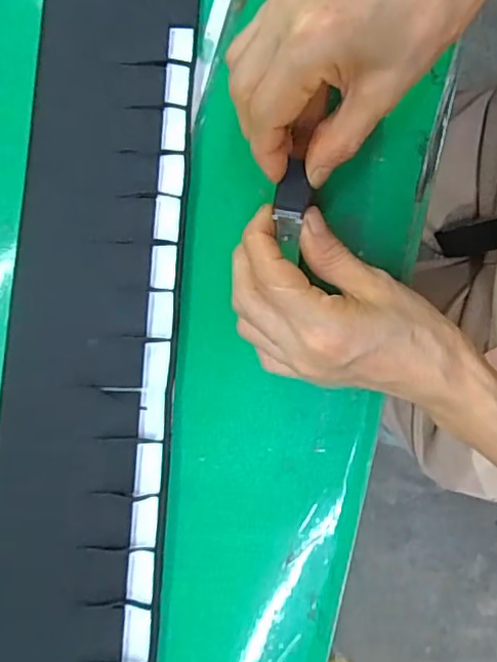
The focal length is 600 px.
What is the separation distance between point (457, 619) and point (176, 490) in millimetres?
797

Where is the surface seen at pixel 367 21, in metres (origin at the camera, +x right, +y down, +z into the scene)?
(0.046, -0.119, 0.220)

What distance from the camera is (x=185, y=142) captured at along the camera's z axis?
1.189ft

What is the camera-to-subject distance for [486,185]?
1.558 feet

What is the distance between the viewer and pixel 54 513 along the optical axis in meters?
0.35

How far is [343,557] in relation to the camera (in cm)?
33.3

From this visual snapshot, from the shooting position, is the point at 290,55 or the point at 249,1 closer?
the point at 290,55

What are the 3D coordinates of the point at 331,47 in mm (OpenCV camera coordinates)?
(32, -108, 220)

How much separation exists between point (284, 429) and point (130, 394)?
0.292 ft

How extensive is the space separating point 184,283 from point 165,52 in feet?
0.48

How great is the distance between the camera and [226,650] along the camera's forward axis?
0.34m

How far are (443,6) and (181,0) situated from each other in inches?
8.25

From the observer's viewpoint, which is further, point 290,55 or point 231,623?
point 231,623

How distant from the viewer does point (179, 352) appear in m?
0.35

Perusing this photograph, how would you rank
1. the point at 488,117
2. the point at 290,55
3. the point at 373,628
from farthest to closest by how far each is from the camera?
the point at 373,628
the point at 488,117
the point at 290,55

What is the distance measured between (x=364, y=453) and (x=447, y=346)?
0.10 metres

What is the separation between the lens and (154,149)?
36.2cm

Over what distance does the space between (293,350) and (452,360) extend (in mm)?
72

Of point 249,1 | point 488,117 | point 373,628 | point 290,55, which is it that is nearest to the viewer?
point 290,55

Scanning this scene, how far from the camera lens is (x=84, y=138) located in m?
0.36

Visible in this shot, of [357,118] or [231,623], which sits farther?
[231,623]

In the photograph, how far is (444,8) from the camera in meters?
0.22

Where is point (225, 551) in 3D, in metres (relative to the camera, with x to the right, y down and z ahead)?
(-0.011, 0.119, 0.342)
